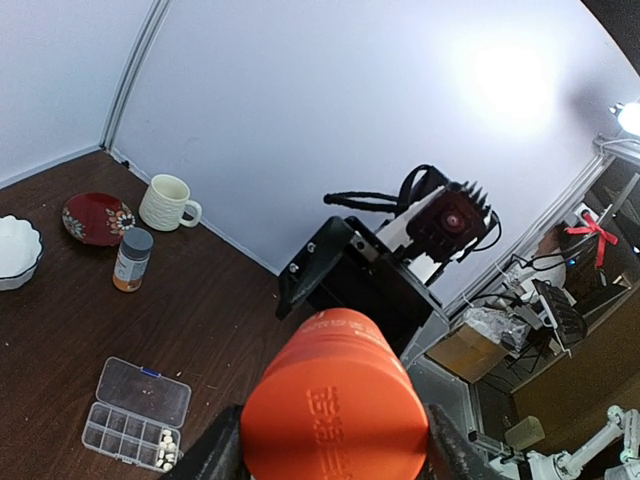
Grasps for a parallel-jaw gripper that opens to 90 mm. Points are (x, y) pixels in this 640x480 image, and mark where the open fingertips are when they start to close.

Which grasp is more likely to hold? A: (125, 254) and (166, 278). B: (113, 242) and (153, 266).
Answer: B

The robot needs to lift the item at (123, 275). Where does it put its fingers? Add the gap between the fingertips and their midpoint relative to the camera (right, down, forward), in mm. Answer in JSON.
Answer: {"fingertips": [[114, 245], [154, 258]], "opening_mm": 72, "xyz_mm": [-316, 4, 483]}

